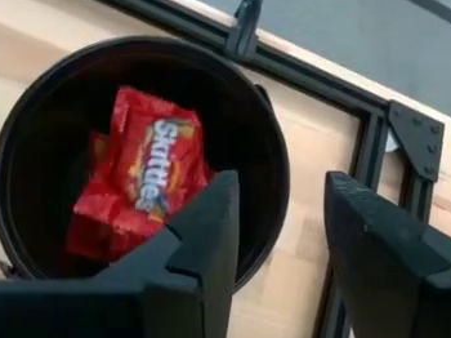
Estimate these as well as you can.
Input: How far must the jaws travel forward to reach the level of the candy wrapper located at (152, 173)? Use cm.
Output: 13
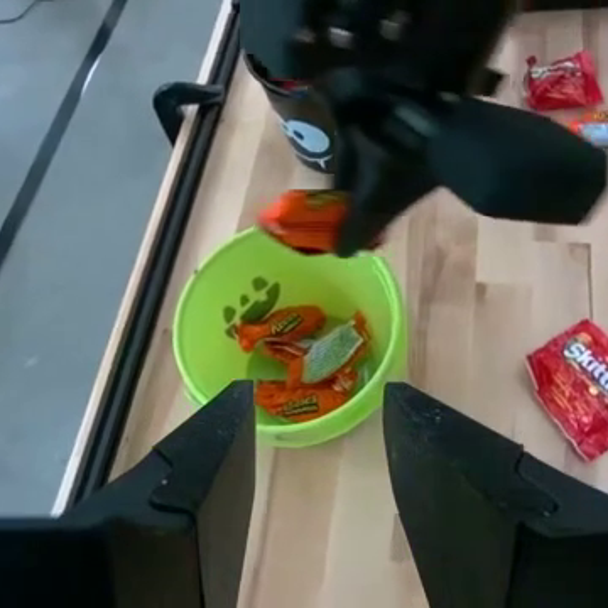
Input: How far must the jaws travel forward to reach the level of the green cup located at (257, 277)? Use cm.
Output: 31
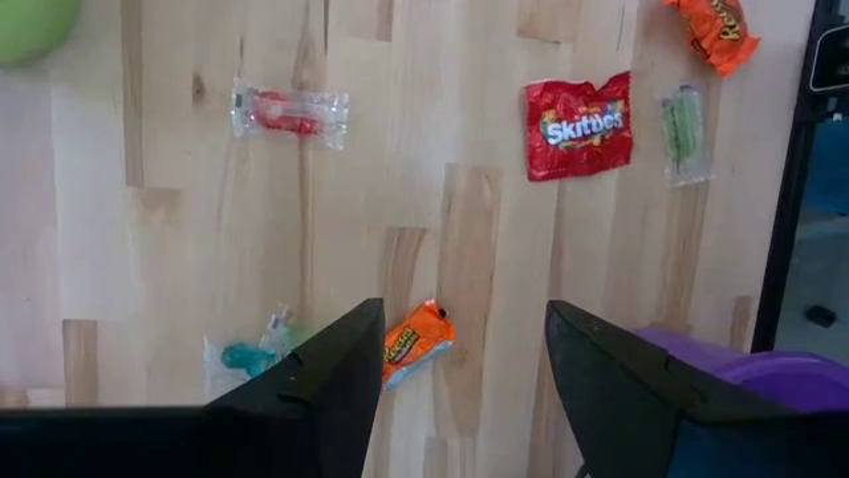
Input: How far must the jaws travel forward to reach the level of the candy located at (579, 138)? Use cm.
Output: 21
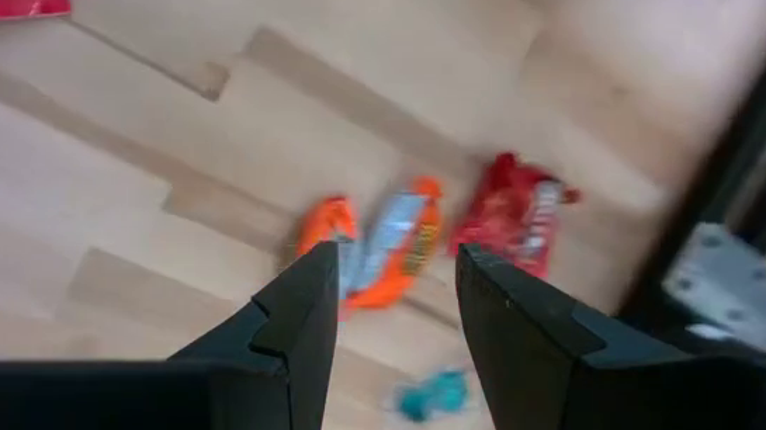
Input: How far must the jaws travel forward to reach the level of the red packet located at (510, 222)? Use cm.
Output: 13
